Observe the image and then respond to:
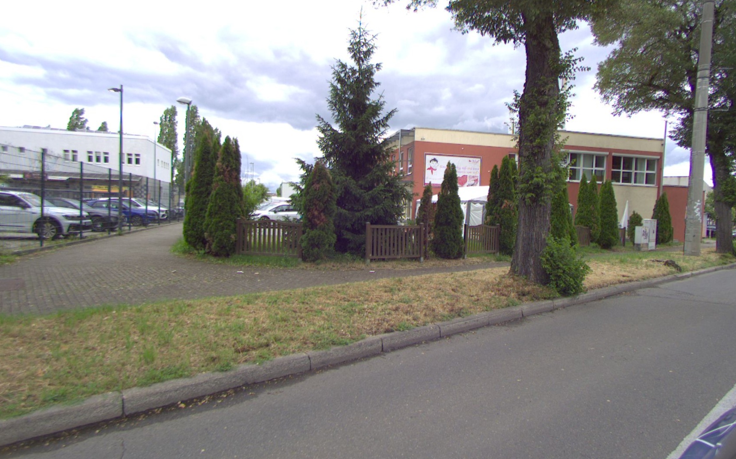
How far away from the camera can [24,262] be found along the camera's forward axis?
9949mm

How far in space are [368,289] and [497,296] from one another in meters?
2.22

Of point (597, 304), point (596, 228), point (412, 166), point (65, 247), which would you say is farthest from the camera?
point (412, 166)

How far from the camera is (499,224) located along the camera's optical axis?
1530cm

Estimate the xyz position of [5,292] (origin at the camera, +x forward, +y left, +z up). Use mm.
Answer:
(6907, 5852, -981)

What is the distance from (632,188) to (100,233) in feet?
103

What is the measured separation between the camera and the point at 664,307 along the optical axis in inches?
319

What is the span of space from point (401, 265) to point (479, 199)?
10.6 meters

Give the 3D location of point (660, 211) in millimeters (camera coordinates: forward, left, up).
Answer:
(26791, -17946, 1049)

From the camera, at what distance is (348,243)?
41.7 ft

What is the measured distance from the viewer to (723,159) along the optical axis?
784 inches

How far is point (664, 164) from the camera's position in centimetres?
3011

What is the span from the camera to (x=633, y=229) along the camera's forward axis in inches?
947

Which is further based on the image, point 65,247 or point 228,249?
point 65,247

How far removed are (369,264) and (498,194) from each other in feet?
21.8

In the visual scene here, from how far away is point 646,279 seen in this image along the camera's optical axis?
36.3 feet

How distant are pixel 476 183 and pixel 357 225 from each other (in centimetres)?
1916

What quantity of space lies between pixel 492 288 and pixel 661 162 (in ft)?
96.1

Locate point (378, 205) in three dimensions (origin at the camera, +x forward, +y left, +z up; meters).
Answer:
(12.36, -0.29, 0.67)

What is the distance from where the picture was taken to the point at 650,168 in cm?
3008

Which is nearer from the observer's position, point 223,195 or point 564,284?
point 564,284

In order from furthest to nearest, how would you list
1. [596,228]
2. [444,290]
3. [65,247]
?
[596,228]
[65,247]
[444,290]

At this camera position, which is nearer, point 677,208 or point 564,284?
point 564,284
